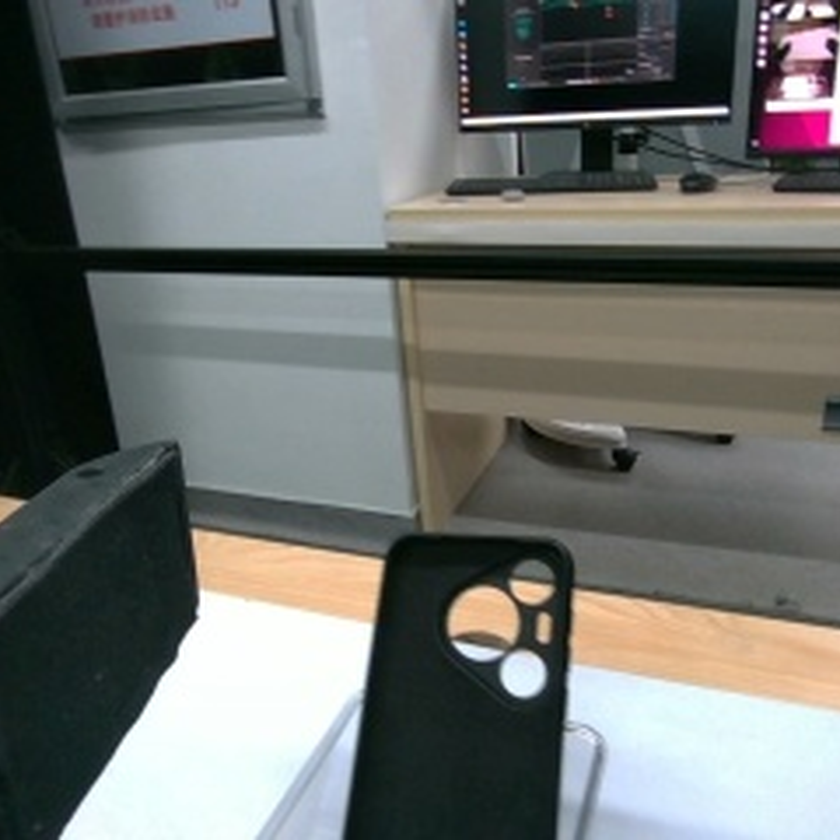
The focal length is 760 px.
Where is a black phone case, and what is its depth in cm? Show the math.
Location: (460, 736)
Opposite edges: (370, 684), (566, 697)
Size in the image = √((566 - 370)² + (697 - 684)²) = 196 px
True size ≈ 7.6 cm
Distance from the camera = focal length · true size / size in the image = 760 · 7.6 / 196 = 29.5 cm
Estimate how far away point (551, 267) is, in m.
1.08
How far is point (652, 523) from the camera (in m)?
1.78
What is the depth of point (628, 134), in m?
1.95
